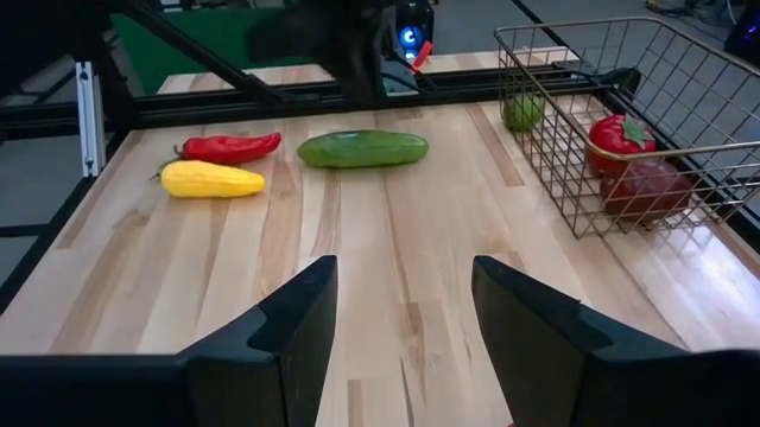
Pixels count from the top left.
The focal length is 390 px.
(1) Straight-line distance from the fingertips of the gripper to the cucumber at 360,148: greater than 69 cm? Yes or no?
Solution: no
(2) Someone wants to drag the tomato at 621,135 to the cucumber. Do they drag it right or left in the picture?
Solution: left
